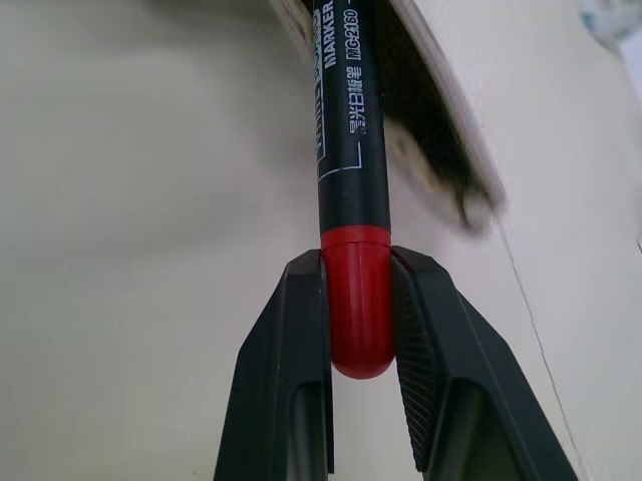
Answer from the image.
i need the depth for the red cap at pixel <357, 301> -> 8.6 cm
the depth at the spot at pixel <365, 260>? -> 8.9 cm
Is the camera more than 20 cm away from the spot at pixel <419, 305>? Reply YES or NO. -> NO
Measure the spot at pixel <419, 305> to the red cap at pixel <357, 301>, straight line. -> 1.8 cm
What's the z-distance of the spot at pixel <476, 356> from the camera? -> 6.1 cm
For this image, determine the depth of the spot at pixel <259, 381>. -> 6.0 cm
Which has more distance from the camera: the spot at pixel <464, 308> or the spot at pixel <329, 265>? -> the spot at pixel <329, 265>
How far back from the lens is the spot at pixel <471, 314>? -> 6.9 cm
